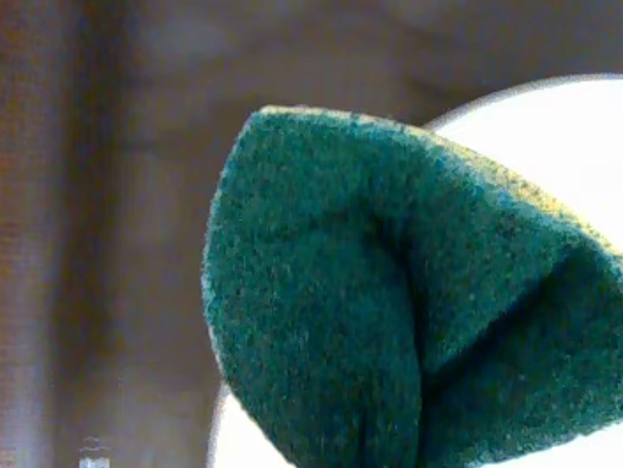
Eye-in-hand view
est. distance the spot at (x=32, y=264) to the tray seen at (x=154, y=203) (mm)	30
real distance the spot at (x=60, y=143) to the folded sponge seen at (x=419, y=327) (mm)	95
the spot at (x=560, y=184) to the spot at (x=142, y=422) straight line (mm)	125
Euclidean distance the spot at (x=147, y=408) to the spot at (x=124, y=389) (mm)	7
